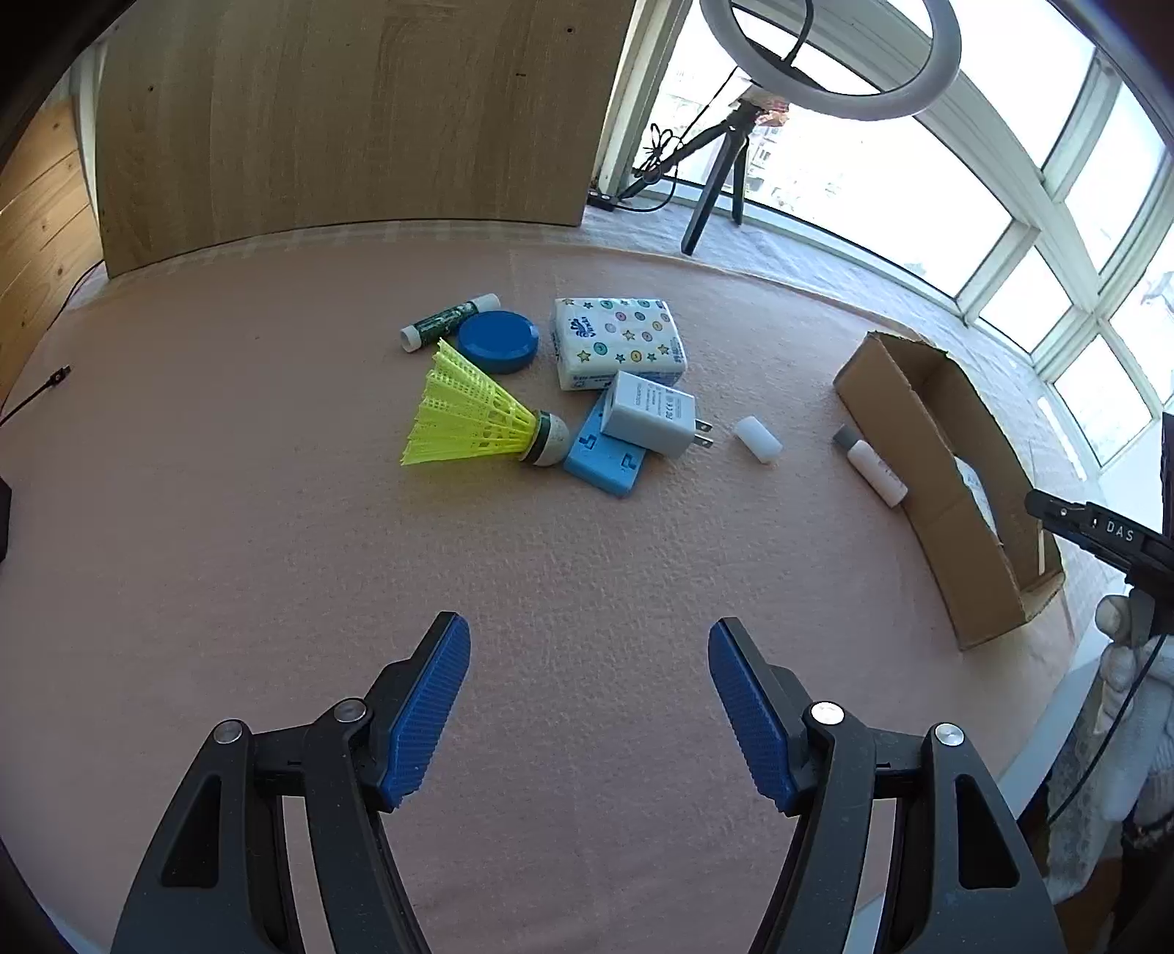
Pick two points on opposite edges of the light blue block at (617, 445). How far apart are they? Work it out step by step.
True span: about 3.8 cm
Endpoints: (580, 428), (644, 459)
Apparent span = sqrt((644 - 580)^2 + (459 - 428)^2) = 71 px
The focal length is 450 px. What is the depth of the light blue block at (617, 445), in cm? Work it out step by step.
Depth = focal length * true span / apparent span = 450 * 3.8 / 71 = 24.1 cm
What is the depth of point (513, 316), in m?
0.27
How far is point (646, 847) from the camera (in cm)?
14.7
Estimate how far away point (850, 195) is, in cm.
52.8
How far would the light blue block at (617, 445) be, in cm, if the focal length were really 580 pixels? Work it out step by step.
Depth = focal length * true span / apparent span = 580 * 3.8 / 71 = 31.0 cm
